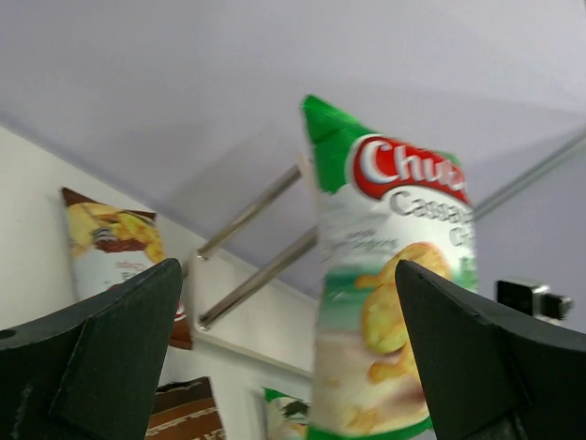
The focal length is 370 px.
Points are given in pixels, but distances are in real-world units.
I'm wondering how far point 484,229 is from point 353,98. Reply in plain English. Answer: About 56.4cm apart.
Tell me which of point 353,98 and point 416,249 is more distant from the lens. Reply in plain English. Answer: Farther: point 353,98
From where the camera is, is point 484,229 the more distant one compared to point 235,343? Write 1 for yes and 0 for no. Answer: 1
Please verify whether the lens is less than 40cm from point 133,227. Write 1 for yes and 0 for no. Answer: 0
depth from camera for point 172,104
Reply in plain English. Answer: 67.3cm, roughly.
